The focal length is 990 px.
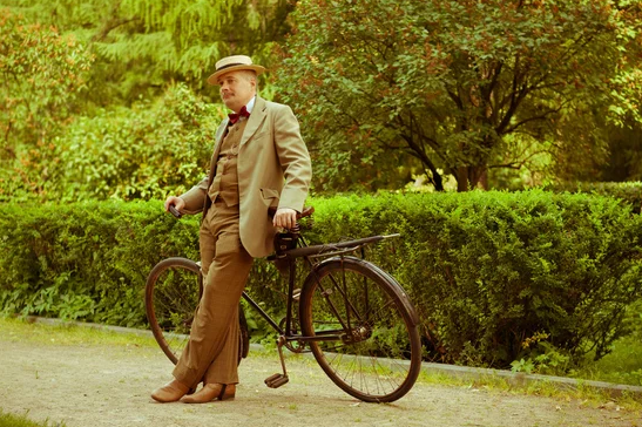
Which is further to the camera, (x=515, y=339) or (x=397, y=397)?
(x=515, y=339)

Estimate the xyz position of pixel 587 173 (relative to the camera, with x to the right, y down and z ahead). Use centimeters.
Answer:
(611, -93, 2265)

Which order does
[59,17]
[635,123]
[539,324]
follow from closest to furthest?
[539,324]
[635,123]
[59,17]

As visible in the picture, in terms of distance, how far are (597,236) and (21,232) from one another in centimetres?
609

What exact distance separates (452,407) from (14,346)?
4230mm

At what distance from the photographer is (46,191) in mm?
17193

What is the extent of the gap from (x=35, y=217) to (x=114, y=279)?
4.01 feet

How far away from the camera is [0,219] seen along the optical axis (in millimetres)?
10369

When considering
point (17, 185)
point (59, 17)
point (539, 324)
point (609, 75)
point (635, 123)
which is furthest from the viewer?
point (59, 17)

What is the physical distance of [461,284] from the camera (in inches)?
270

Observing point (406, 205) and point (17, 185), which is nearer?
point (406, 205)

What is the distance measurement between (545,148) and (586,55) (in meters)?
4.72

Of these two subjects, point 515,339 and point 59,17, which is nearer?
point 515,339

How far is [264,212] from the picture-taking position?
5644 mm

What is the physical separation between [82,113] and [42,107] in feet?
17.9

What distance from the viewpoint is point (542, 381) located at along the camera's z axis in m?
6.32

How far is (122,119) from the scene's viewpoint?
51.4 ft

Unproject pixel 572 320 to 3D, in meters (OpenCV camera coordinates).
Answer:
(1.69, 0.72, 6.66)

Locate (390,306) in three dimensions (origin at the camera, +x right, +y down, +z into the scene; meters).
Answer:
(0.42, 0.56, 5.93)

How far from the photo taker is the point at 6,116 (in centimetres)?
1929

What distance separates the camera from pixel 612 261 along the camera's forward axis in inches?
264

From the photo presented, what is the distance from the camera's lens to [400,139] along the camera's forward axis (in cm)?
1338

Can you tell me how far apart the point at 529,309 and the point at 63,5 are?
25475 millimetres
